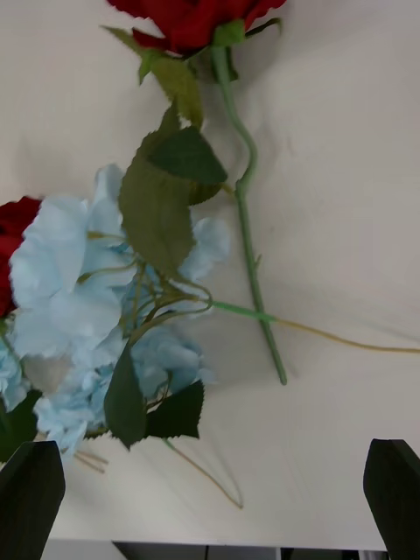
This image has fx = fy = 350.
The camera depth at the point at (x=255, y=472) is 37.6 cm.
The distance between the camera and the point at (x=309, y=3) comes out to 18.1 cm.
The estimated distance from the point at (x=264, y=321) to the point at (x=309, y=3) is 20.7 cm.
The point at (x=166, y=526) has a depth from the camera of 52.2 cm.
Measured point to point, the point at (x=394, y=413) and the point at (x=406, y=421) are 1.1 cm apart.
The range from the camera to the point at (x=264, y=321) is 28.0 cm.
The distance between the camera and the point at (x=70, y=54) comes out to 24.6 cm.
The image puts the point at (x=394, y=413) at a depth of 27.4 cm.
